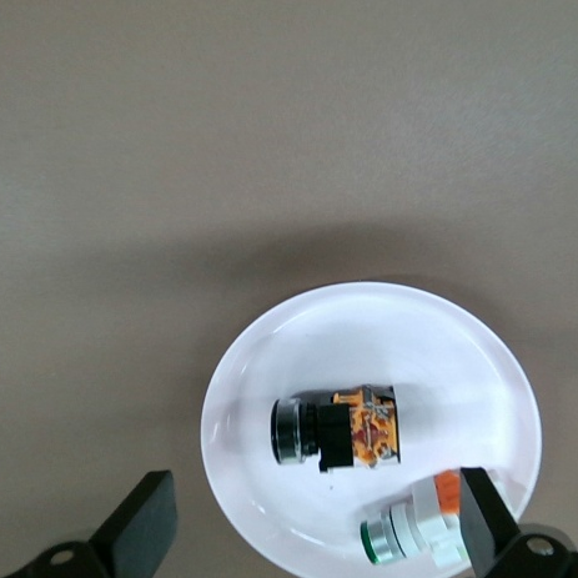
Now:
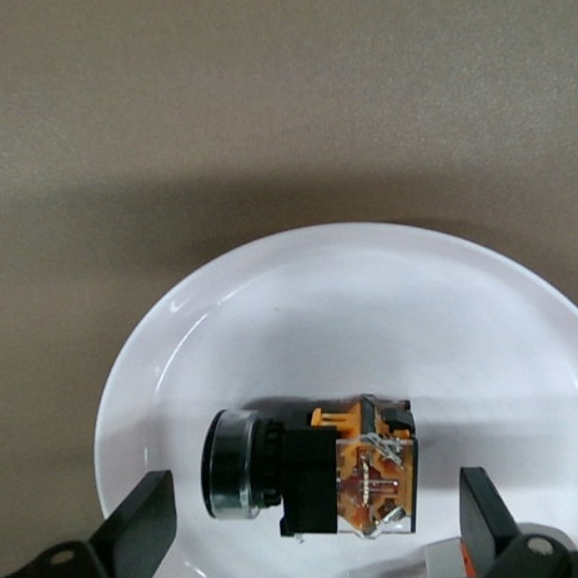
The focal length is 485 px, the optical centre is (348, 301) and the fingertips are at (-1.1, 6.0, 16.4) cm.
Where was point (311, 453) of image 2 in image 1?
[335, 418]
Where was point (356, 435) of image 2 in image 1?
[360, 404]
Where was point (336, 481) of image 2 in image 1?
[351, 433]
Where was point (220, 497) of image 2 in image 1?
[283, 450]
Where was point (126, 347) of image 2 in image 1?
[220, 363]
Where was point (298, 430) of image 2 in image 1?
[326, 405]
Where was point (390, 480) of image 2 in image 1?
[382, 430]
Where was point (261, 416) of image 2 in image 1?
[302, 402]
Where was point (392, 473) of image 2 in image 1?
[383, 426]
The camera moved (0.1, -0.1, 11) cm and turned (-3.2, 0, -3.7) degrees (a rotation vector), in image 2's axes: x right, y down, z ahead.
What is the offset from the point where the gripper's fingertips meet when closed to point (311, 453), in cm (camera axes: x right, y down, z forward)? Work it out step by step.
Match in image 1: (335, 418)
Lens distortion: small
Without the rotation = (335, 418) rotated by (3.2, 0, 3.7) degrees = (329, 389)
Shift in y = 389 − 453 = -64 px
Pixels from centre = 389 − 301 = 88 px
Depth = (focal length × move down − pixels from centre × move ahead) / shift = (485 × (-0.1) − 88 × 11) / (-64) = (-48.5 − 968) / (-64) = -1016.5 / (-64) = 15.9 cm
Right of the camera = (x − centre x) × depth / focal length = (311 − 348) × 15.9 / 485 = -1.2 cm
Down from the camera = (y − centre y) × depth / focal length = (453 − 301) × 15.9 / 485 = 5.0 cm
From the fingertips = (right, down, depth) − fingertips = (-1.2, 5.0, 15.9) − (-1.1, 6.0, 16.4) = (-0.1, -1.0, -0.5) cm
Is that point where the fingertips would close? maybe
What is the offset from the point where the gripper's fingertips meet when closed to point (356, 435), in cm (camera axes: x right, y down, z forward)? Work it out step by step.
Match in image 1: (360, 404)
Lens distortion: small
Without the rotation = (360, 404) rotated by (3.2, 0, 3.7) degrees = (354, 377)
Shift in y = 377 − 435 = -58 px
Pixels from centre = 377 − 301 = 76 px
Depth = (focal length × move down − pixels from centre × move ahead) / shift = (485 × (-0.1) − 76 × 11) / (-58) = (-48.5 − 836) / (-58) = -884.5 / (-58) = 15.2 cm
Right of the camera = (x − centre x) × depth / focal length = (356 − 348) × 15.2 / 485 = 0.3 cm
Down from the camera = (y − centre y) × depth / focal length = (435 − 301) × 15.2 / 485 = 4.2 cm
From the fingertips = (right, down, depth) − fingertips = (0.3, 4.2, 15.2) − (-1.1, 6.0, 16.4) = (1.4, -1.8, -1.2) cm
Is that point where the fingertips would close? no
